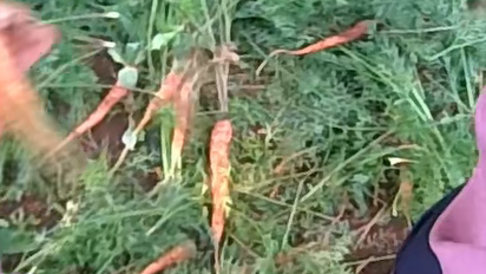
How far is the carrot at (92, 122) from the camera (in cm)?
80.1
